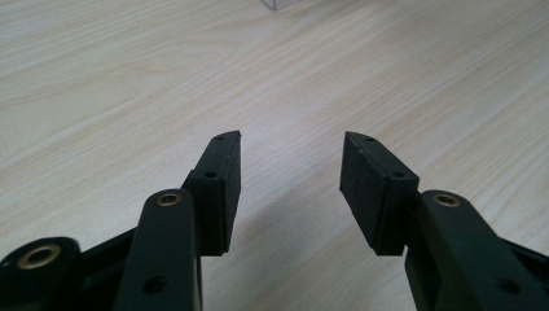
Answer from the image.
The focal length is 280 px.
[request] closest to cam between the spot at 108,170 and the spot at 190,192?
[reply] the spot at 190,192
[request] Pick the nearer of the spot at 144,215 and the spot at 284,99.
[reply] the spot at 144,215
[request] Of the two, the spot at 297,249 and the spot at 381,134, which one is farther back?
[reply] the spot at 381,134
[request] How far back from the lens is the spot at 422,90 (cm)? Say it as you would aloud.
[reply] sixteen centimetres
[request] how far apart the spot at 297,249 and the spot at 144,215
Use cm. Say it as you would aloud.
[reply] seven centimetres
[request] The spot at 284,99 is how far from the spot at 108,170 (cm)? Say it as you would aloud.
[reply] ten centimetres
